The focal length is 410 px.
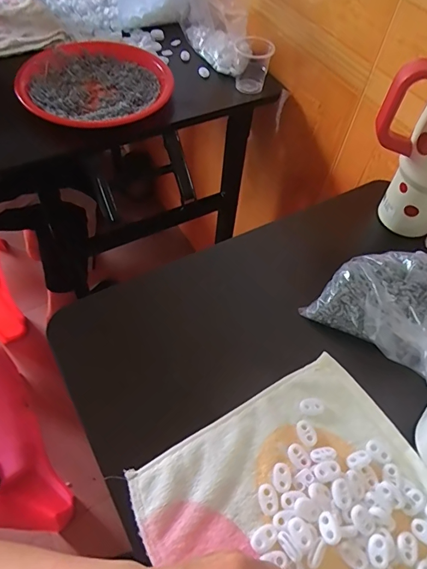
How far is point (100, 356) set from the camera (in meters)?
0.481

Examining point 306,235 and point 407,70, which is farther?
point 306,235

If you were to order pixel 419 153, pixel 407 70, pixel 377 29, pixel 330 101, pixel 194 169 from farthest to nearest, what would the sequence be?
pixel 194 169 → pixel 330 101 → pixel 377 29 → pixel 419 153 → pixel 407 70

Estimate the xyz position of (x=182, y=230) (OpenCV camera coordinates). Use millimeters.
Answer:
(-97, -171, 1306)

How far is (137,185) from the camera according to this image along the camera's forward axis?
153.9 cm

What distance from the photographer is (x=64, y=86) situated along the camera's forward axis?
2.144 ft

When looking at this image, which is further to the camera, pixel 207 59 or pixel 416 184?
pixel 207 59

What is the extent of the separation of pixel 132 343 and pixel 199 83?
506 millimetres

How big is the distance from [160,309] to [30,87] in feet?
1.357

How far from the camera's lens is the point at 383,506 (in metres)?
0.333

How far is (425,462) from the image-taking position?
360 millimetres

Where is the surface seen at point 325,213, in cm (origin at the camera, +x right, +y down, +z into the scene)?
(14.9, -9.4, 55.2)

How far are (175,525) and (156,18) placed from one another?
0.847 meters

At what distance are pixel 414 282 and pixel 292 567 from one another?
0.286 meters

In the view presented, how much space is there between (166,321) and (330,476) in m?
0.257

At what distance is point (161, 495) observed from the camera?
0.332m

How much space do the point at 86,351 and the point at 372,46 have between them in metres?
0.531

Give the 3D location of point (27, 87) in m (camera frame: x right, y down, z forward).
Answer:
(-0.290, -0.307, 0.644)

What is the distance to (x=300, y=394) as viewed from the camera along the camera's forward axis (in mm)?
389

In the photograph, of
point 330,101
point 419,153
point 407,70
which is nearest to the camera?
point 407,70

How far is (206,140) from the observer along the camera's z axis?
115.4cm

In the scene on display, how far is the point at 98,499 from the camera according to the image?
1068 mm

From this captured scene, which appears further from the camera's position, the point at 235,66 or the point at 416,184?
the point at 235,66
